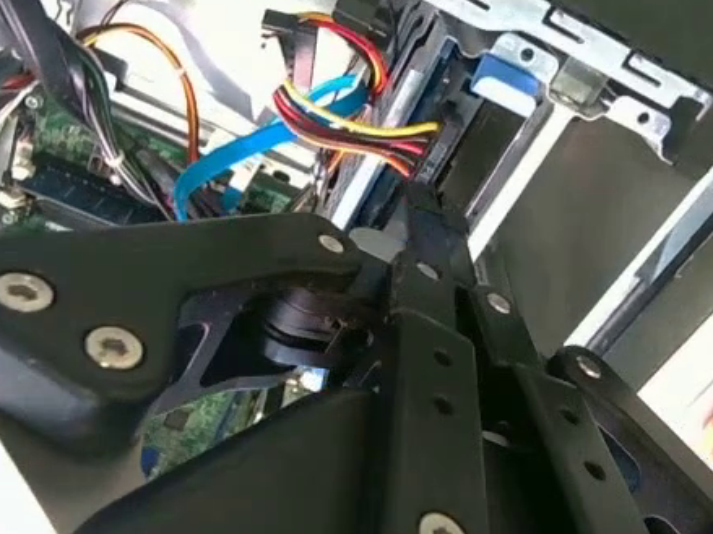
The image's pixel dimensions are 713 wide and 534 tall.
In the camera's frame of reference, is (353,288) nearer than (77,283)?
No

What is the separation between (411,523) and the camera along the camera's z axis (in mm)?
63

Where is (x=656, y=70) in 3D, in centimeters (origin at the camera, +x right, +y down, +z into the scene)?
(7.0, -4.6, 14.7)

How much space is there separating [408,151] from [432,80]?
0.069 ft

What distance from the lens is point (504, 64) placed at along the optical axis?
161 millimetres

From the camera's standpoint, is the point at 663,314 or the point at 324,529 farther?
the point at 663,314

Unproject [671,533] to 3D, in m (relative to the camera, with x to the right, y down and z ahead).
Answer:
(0.048, 0.041, 0.097)

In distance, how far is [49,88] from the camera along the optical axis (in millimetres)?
222

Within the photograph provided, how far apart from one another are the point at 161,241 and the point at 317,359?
1.32 inches

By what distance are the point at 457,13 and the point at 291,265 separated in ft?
0.255

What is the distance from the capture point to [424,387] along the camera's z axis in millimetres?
83

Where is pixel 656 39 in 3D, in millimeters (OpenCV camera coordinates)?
(67, -50, 139)

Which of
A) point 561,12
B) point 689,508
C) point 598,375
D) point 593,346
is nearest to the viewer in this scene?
point 689,508

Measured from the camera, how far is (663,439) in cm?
10.4

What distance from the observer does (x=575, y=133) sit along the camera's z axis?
298 millimetres

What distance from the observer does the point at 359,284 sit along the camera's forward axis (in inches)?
4.50

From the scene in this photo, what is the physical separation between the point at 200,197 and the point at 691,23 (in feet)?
0.670

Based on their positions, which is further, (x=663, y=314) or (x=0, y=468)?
(x=663, y=314)

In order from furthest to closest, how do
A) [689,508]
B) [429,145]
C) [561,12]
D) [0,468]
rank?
[429,145] → [561,12] → [689,508] → [0,468]

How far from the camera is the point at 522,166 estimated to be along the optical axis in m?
0.178

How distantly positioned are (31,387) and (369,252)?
68 mm

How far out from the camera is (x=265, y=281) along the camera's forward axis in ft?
0.323

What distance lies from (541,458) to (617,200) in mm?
166
